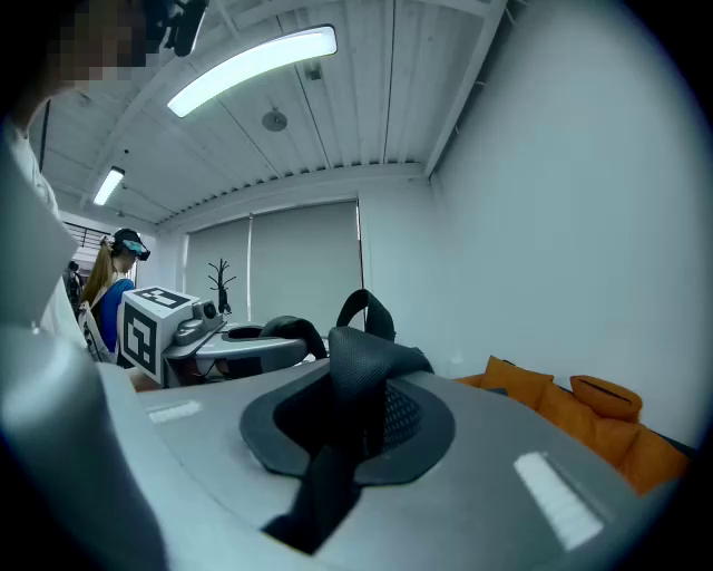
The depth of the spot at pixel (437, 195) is 6.6 feet.
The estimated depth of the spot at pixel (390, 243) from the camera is 6.9 feet.
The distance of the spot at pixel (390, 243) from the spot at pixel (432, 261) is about 1.9 feet.
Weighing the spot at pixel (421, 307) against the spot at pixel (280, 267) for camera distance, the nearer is the spot at pixel (421, 307).
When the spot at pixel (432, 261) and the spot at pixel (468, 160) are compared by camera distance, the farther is the spot at pixel (432, 261).
